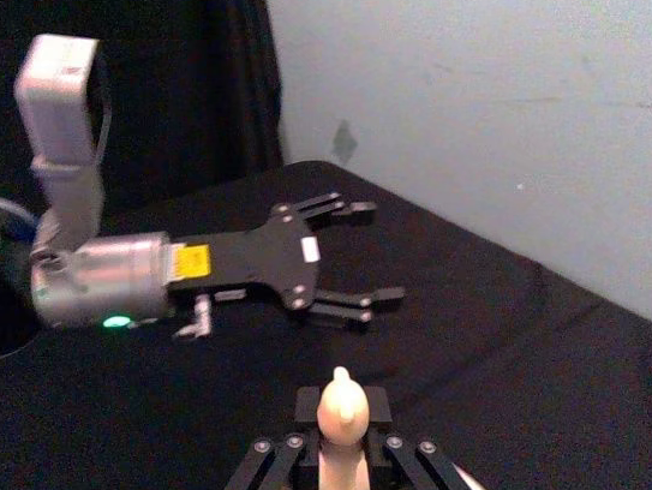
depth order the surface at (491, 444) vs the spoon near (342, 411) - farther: the surface at (491, 444)
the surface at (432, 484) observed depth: 12 cm
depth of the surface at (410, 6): 55 cm
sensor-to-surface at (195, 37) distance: 84 cm
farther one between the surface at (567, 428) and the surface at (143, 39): the surface at (143, 39)
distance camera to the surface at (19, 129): 75 cm
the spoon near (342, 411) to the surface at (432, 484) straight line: 3 cm
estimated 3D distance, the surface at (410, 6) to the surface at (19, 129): 63 cm
